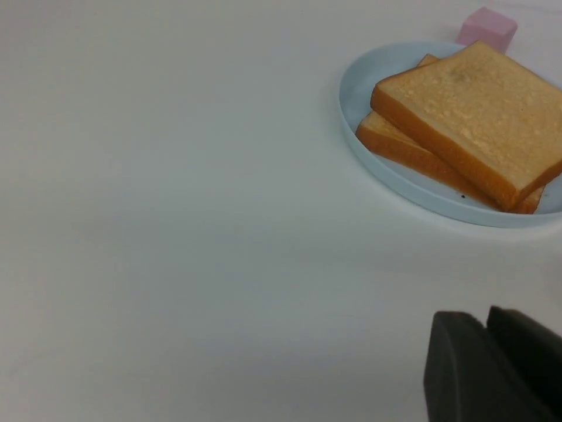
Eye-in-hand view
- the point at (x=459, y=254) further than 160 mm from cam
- yes
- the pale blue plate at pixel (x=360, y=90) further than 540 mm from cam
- no
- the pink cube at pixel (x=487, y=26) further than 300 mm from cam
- yes
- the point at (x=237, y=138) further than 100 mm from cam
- yes
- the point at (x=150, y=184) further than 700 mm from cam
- no
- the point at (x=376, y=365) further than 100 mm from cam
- yes
